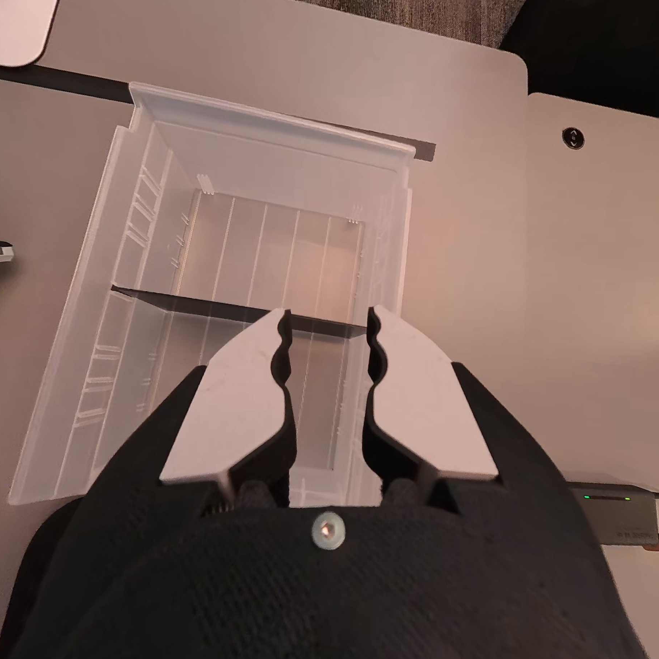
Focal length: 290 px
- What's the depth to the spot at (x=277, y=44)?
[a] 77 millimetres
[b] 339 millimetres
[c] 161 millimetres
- b
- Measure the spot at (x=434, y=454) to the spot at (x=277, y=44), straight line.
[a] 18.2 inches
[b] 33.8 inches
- a
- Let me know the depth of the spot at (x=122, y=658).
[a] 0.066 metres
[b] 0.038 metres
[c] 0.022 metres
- b
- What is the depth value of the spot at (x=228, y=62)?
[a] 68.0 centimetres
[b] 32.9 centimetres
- b
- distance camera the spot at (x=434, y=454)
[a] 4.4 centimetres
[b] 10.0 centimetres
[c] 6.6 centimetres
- c
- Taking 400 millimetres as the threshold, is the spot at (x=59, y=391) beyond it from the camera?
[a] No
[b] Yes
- a
